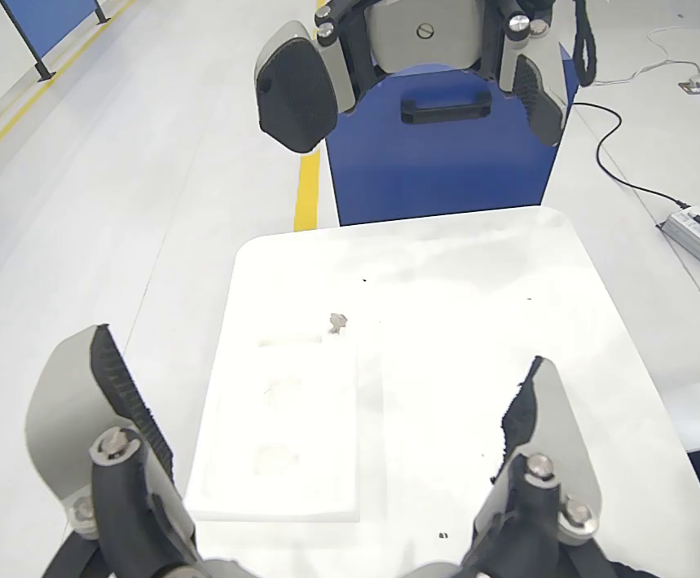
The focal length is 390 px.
[INFO] camera-to-blue cabinet @ column 441, row 162 distance: 740 mm
[INFO] camera-to-small key @ column 337, row 321 distance: 568 mm
[INFO] camera-to-point column 320, row 219 distance: 1740 mm
[INFO] camera-to-white tray @ column 286, row 472 distance: 430 mm
[INFO] camera-to-point column 464, row 270 distance: 656 mm
[INFO] camera-to-point column 14, row 276 distance: 1753 mm
[INFO] deeper object, point column 487, row 249 vs point column 303, row 433: Point column 487, row 249
